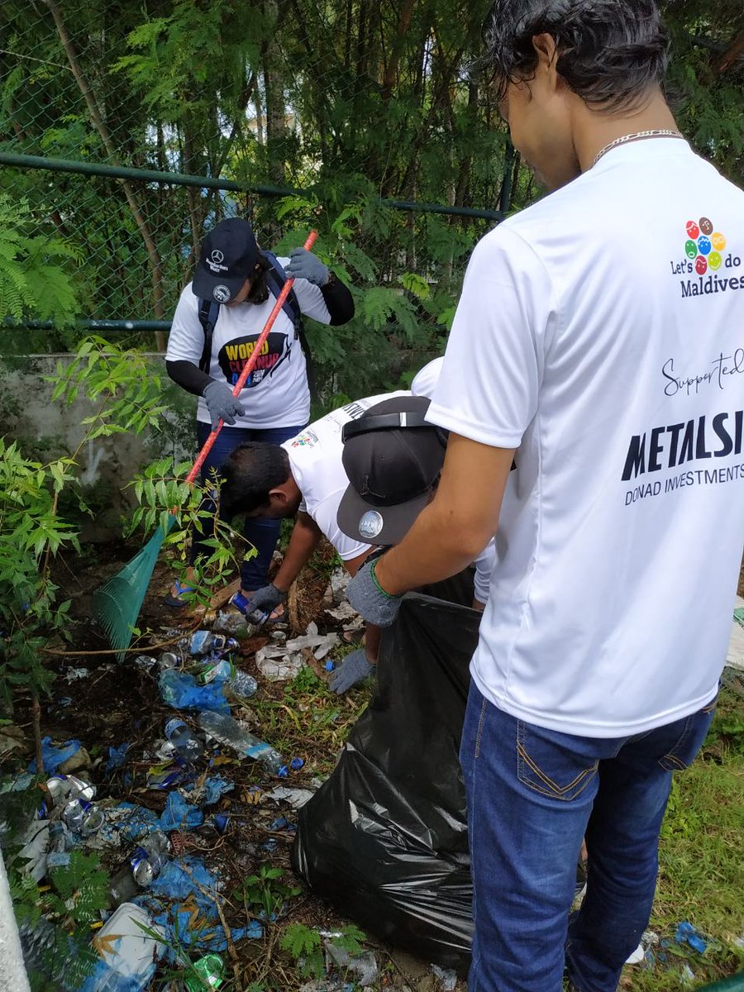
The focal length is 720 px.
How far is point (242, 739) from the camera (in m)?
2.59
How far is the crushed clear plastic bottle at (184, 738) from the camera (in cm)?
250.8
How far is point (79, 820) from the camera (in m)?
2.10
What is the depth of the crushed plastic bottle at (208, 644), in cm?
308.6
